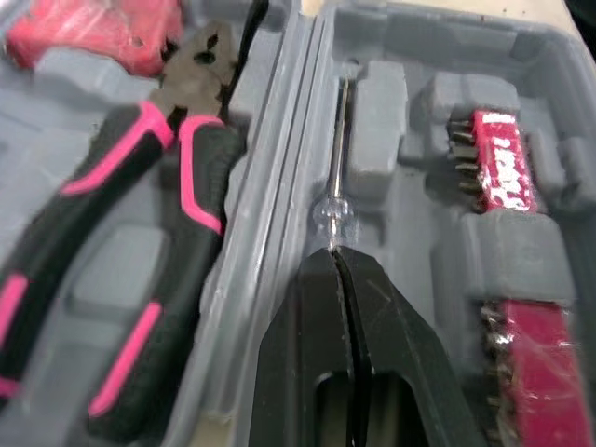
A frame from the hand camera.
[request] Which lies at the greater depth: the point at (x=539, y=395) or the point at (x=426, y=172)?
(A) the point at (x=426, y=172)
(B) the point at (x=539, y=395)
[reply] (A)
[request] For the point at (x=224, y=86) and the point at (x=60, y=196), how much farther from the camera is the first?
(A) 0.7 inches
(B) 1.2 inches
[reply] (B)
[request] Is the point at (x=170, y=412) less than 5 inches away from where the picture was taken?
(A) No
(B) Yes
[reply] (B)
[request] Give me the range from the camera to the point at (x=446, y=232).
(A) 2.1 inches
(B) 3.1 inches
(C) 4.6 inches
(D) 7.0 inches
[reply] (C)
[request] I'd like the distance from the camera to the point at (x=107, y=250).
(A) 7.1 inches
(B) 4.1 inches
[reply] (B)
